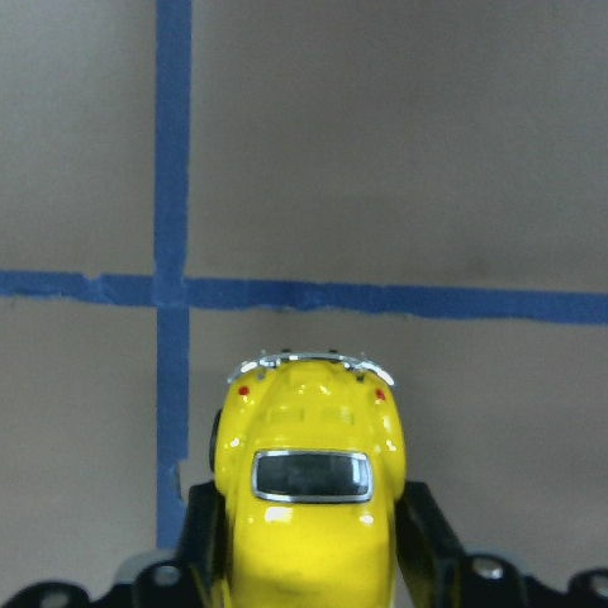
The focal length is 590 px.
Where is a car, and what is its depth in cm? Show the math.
Pixel: (307, 487)
Opposite edges: (214, 480), (404, 480)
Span in pixels = 404 - 214 = 190 px
Real span ≈ 4.5 cm
Distance = focal length × real span / span in pixels = 590 × 4.5 / 190 = 14.0 cm
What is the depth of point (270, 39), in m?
0.166
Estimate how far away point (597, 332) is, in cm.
17.8
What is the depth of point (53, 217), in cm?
17.6
